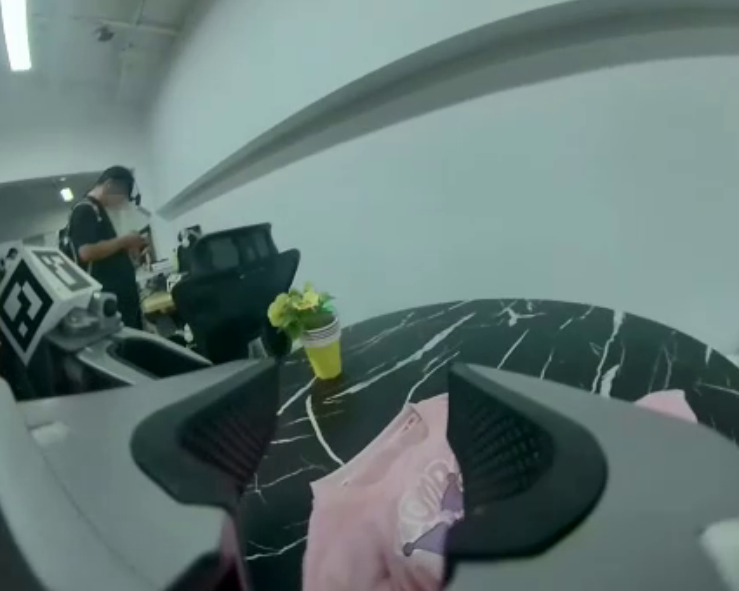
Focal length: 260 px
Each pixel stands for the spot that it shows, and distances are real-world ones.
dist point [270, 185] to point [153, 308]:
97.0 cm
point [599, 225] camera range:
63.3 cm
point [383, 251] depth value:
111.8 cm
point [157, 331] camera range:
109.8 cm
